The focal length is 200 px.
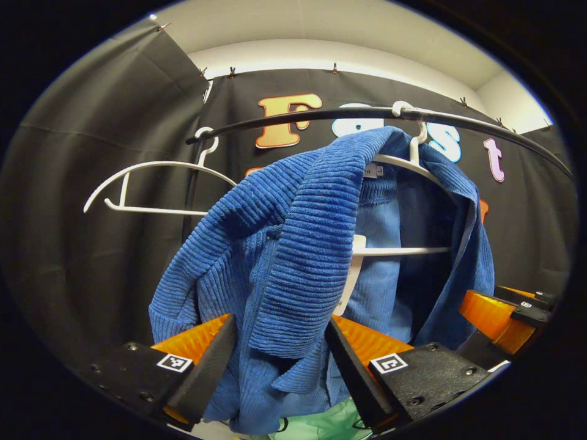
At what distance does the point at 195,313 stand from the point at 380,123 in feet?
2.823

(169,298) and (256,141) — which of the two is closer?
(169,298)

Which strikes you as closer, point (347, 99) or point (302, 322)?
point (302, 322)

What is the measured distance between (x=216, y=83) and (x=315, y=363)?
1.297 metres

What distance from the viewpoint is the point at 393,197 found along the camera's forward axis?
0.187m

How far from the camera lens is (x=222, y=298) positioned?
124 mm

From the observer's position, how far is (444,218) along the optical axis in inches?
7.59

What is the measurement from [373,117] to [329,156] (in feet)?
0.473

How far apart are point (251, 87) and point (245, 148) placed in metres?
0.429

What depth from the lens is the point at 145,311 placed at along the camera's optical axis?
21.18 inches

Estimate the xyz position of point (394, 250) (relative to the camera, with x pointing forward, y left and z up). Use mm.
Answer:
(177, -103, -35)

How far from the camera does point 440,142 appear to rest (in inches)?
23.56

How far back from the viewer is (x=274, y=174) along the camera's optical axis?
0.405 ft

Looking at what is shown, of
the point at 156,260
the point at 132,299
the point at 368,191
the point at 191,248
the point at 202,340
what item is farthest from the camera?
the point at 156,260

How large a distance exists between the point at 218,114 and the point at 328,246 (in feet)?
3.180

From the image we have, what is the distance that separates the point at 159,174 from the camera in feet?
1.995

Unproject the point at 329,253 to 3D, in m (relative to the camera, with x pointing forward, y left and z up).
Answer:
(0.100, -0.019, -0.020)

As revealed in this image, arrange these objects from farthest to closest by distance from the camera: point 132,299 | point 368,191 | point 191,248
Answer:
point 132,299
point 368,191
point 191,248

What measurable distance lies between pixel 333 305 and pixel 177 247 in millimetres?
843

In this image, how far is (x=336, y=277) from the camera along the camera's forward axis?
10.2 centimetres

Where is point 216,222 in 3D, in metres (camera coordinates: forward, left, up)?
(0.117, 0.049, -0.002)

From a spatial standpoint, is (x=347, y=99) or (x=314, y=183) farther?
(x=347, y=99)

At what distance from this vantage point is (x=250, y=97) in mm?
746
